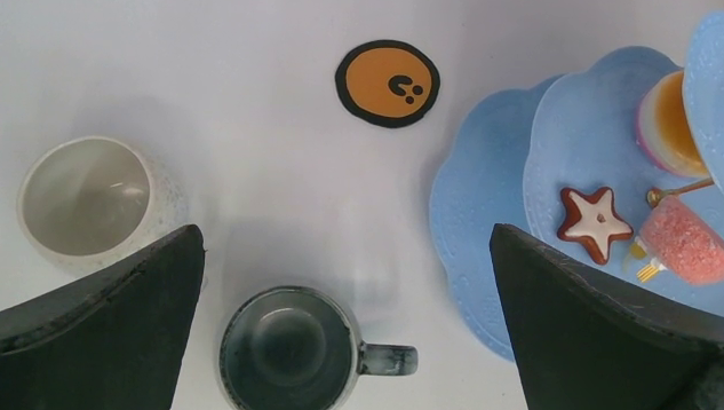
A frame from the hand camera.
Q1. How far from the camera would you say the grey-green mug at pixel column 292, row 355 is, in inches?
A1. About 14.2in

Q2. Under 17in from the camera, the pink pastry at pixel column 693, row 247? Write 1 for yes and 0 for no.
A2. 1

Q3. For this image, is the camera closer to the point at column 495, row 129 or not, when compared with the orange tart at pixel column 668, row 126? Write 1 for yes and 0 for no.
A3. 0

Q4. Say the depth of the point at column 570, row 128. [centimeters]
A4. About 31.6cm

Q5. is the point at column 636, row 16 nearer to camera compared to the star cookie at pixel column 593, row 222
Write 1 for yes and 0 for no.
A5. 0

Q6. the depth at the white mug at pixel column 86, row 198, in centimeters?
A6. About 34.4cm

